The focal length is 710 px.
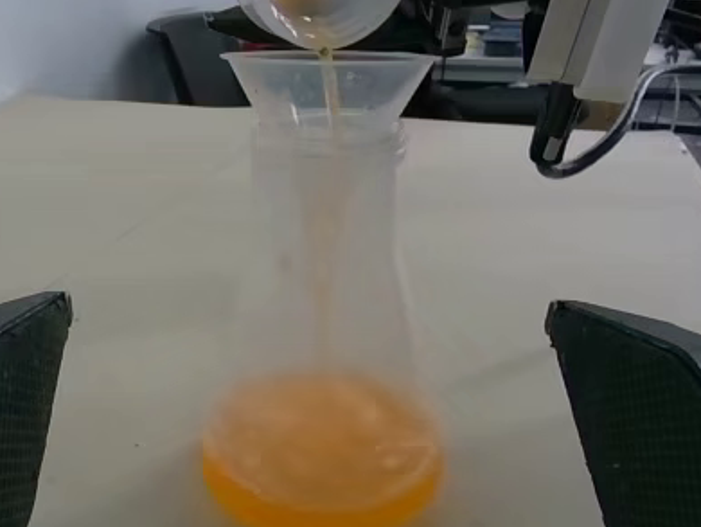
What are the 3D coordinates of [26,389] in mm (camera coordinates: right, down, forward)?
(-38, 15, 79)

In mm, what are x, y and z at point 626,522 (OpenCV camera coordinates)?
(32, 30, 85)

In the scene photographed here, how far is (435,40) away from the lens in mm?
214

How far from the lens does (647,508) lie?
3.19 inches

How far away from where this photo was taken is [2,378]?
0.236 feet

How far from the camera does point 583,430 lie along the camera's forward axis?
0.319 feet

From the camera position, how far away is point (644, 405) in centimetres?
8.3

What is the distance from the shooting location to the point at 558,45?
0.192 m

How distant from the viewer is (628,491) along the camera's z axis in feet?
0.278

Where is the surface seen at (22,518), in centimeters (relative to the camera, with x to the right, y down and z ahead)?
(-3.8, 3.0, 7.7)

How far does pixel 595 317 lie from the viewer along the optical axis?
9.6 centimetres

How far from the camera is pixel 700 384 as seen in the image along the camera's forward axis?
0.075 m
